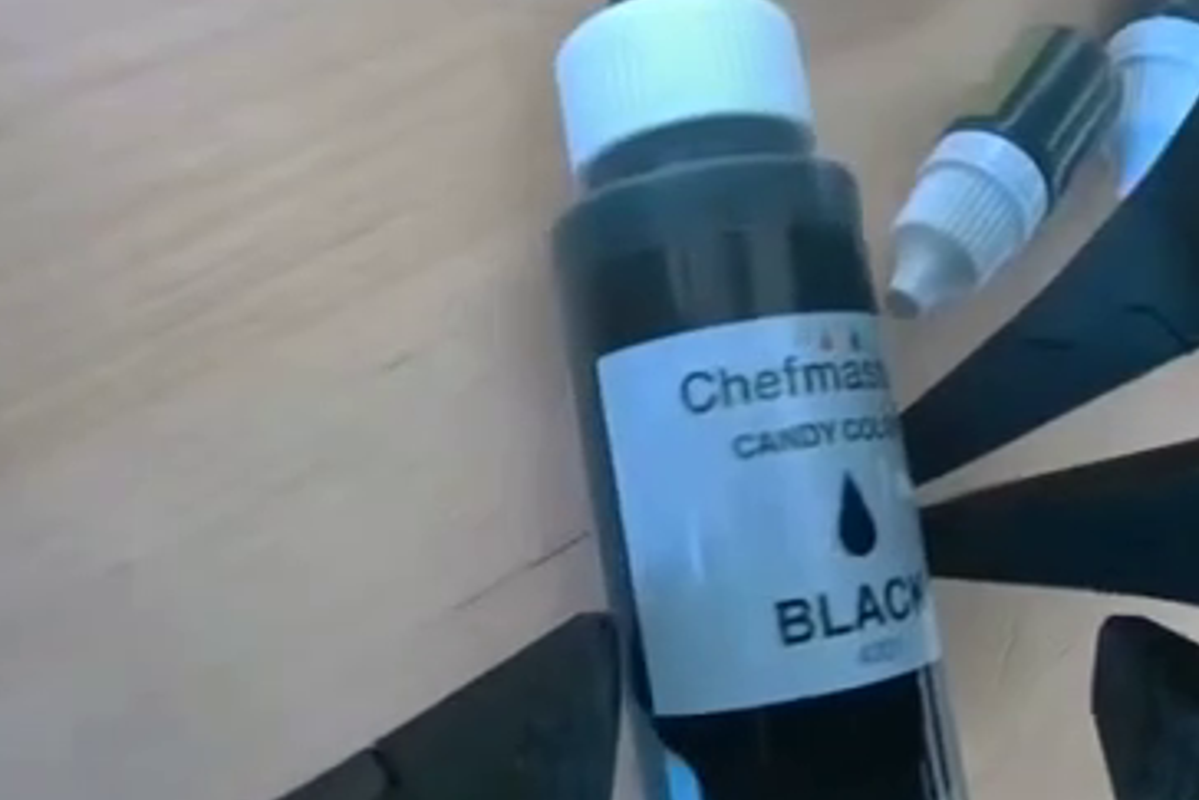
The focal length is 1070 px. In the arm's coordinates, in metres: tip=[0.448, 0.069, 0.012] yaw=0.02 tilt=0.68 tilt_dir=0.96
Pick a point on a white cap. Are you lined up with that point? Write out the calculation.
White cap: at (676, 74)
Going straight down, the gripper lands at: (738, 699)
Error right in the picture ~ -0.024 m
Error up in the picture ~ 0.058 m
Picture right, in the arm's axes = (cos(yaw), sin(yaw)) = (cos(0.02), sin(0.02)) = (1.000, 0.020)
Picture up, in the arm's axes = (-sin(yaw), cos(yaw)) = (-0.020, 1.000)
Move = error right * picture right + error up * picture up = -0.024 * (1.000, 0.020) + 0.058 * (-0.020, 1.000) = (-0.025, 0.058) m
New position = tip + move = (0.448, 0.069) + (-0.025, 0.058) = (0.423, 0.127) m
Length of the move = sqrt((-0.025)**2 + 0.058**2) = 0.063 m
Lined up (within 0.02 m)? 0.063 >= 0.02, so no
